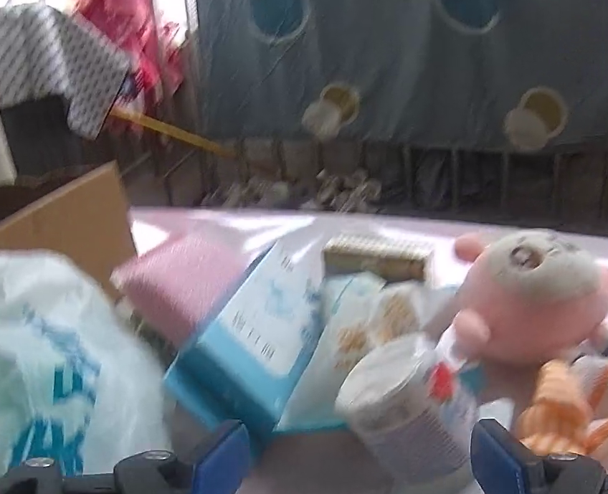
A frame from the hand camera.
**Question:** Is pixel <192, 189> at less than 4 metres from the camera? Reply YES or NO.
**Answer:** YES

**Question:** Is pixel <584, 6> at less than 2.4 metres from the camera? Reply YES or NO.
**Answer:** YES

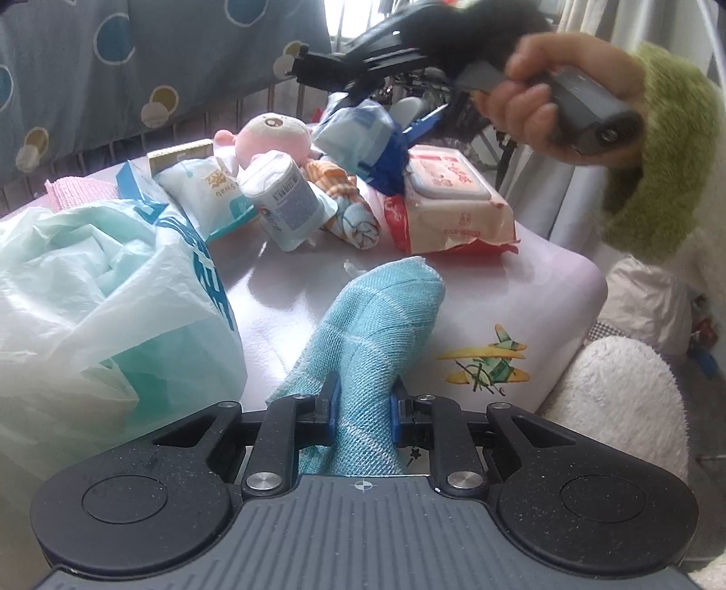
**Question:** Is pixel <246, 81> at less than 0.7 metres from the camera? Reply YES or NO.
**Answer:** NO

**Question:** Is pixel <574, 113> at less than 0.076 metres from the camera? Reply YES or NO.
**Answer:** NO

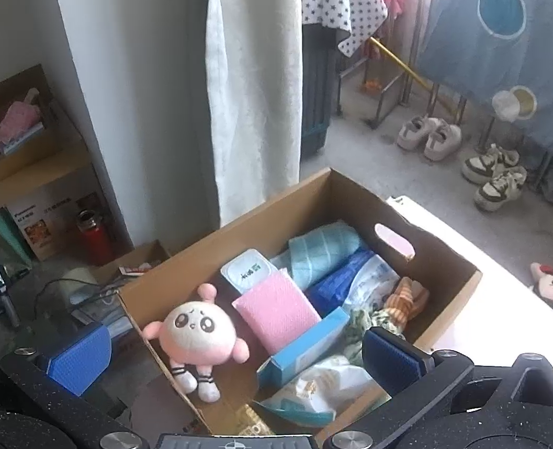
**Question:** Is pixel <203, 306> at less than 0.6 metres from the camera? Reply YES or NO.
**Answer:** YES

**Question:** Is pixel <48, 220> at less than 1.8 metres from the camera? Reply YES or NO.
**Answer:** YES

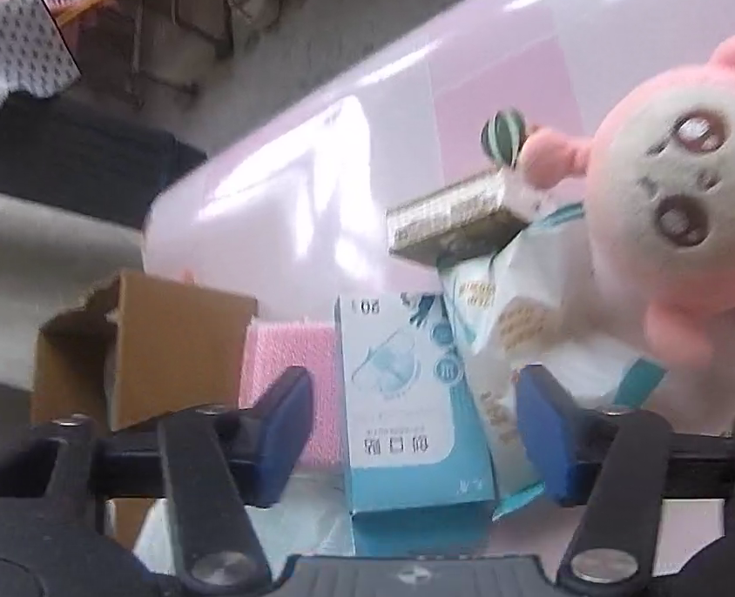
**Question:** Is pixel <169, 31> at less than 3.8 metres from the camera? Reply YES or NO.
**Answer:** YES

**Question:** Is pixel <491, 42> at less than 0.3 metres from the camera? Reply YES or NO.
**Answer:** NO

